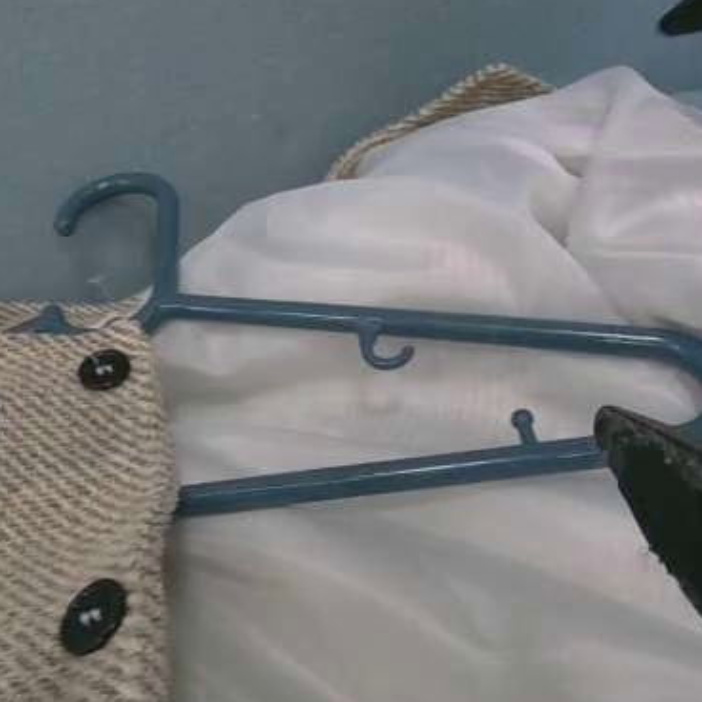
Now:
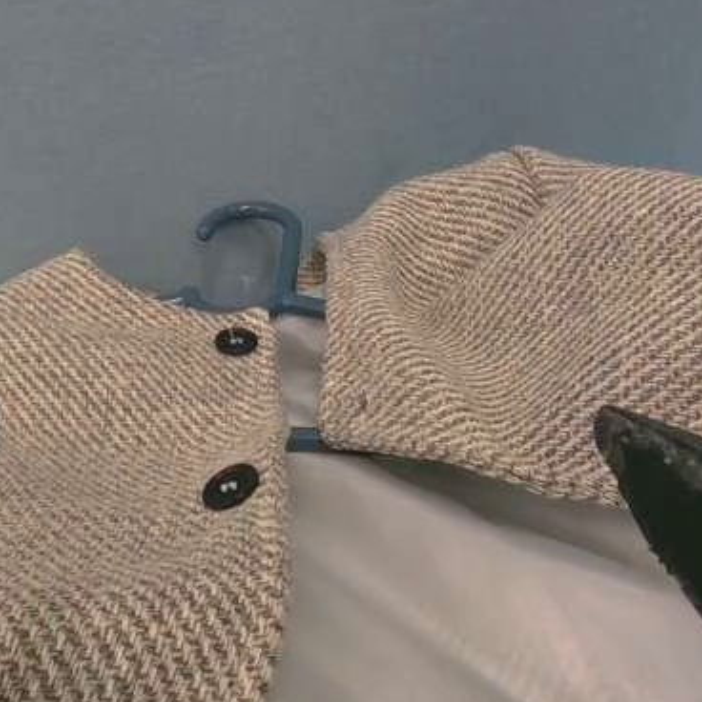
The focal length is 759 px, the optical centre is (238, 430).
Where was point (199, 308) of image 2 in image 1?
[55, 331]
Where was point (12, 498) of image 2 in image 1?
out of view
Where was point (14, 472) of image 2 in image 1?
out of view
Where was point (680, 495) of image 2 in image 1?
on the gripper
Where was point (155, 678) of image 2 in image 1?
out of view
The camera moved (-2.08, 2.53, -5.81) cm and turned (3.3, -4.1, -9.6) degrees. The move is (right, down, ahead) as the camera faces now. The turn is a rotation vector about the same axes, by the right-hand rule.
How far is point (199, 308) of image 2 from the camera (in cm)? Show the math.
In image 1: (55, 331)
Lens distortion: small
Without the rotation = (55, 331) rotated by (-3.3, 4.1, 9.6) degrees = (127, 352)
Disparity in x = 127 - 199 = -72 px
Pixels from centre = 127 - 238 = -111 px
Depth = (focal length · move right - pixels from centre · move ahead) / disparity = (759 · (-2.08) - (-111) · (-5.81)) / (-72) = (-1578.72 - 644.91) / (-72) = -2223.63 / (-72) = 30.9 cm
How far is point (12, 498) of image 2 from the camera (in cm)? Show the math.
In image 1: out of view, so can't triangulate
Depth by eye ≈ 21.8 cm
